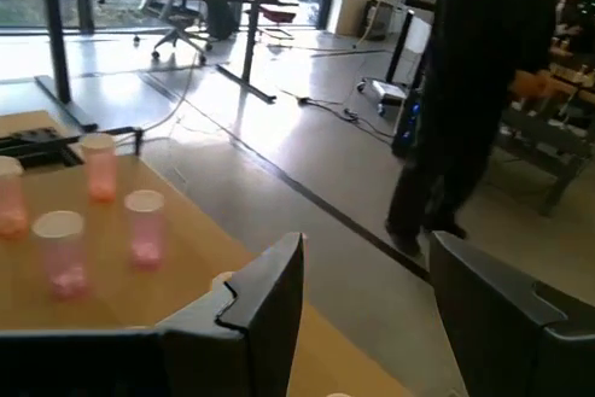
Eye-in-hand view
> From the camera's view, to sweep the white cap located at <58, 223> away from the gripper, do you sweep to the right?
no
> After giving the photo a quarter turn to the right, is the gripper below or above the white cap located at <58, 223>?
below
